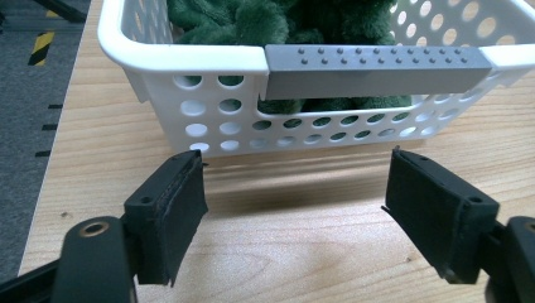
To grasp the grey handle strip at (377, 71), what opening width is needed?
About 0.6 inches.
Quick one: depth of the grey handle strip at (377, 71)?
The grey handle strip at (377, 71) sits about 3.4 inches away.
